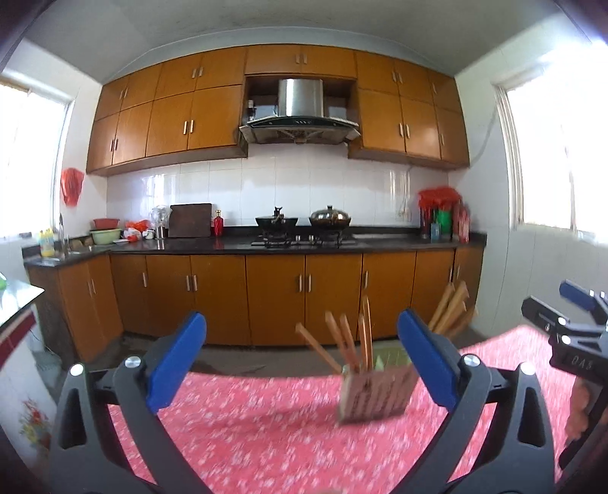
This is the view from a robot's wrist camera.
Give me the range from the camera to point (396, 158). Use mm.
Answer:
1793
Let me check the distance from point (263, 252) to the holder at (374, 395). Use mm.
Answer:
1200
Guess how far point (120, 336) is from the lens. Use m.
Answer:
1.429
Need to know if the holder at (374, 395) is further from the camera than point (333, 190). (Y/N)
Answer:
N
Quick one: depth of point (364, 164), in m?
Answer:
1.968
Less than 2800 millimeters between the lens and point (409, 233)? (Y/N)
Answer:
Y
